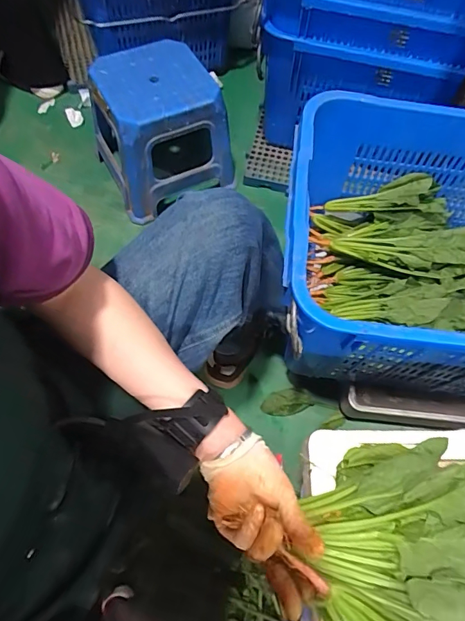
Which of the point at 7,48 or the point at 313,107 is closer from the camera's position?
the point at 313,107

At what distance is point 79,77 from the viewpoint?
4.350 feet

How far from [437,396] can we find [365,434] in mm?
391

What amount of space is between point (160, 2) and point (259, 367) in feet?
2.968

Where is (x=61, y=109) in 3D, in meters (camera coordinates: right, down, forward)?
(-0.486, -0.570, 1.195)

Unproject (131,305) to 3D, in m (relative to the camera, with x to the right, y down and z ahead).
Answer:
(-0.101, -0.005, 0.414)

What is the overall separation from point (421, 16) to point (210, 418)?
2.558 feet

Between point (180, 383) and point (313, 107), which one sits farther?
point (313, 107)

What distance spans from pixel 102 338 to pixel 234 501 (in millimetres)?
192

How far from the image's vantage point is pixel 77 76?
4.362 ft

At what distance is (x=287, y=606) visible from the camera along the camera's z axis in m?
0.341

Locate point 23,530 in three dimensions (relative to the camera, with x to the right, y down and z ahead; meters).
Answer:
(-0.171, 0.181, 0.339)

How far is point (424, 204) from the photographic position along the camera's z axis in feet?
2.442

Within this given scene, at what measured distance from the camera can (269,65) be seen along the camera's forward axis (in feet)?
3.028

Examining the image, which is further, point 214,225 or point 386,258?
point 386,258

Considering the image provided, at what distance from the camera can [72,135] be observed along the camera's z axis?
1169 millimetres

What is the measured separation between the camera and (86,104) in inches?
46.80

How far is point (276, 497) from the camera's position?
0.370 meters

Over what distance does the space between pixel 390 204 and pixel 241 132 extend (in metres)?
0.602

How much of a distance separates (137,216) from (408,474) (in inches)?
31.80

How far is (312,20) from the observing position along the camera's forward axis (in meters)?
0.792

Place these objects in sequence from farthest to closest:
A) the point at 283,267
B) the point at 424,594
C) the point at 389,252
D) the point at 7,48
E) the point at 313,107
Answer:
the point at 7,48
the point at 389,252
the point at 313,107
the point at 283,267
the point at 424,594

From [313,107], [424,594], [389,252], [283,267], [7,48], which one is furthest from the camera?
[7,48]
